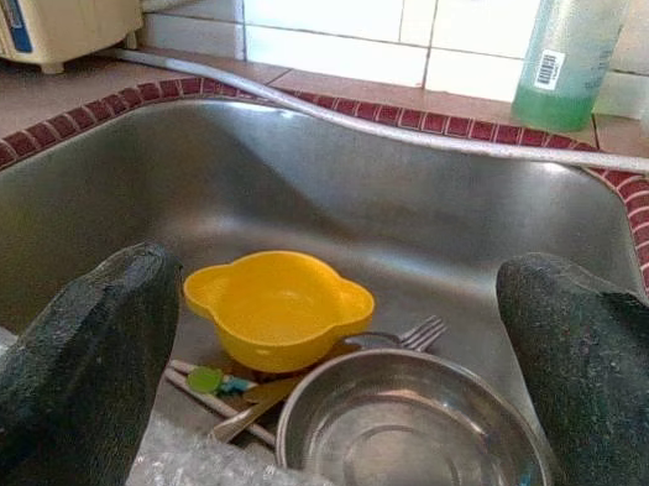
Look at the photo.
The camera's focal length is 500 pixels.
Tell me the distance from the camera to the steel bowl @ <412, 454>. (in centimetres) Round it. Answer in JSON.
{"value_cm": 33}
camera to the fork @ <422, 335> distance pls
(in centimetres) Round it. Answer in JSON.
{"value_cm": 42}
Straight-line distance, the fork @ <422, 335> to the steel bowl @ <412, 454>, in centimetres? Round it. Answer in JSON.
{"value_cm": 11}
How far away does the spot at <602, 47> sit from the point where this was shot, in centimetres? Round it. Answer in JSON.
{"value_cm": 36}
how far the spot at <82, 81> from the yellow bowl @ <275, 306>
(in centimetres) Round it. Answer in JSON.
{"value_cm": 27}
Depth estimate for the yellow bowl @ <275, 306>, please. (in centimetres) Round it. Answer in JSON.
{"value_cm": 41}
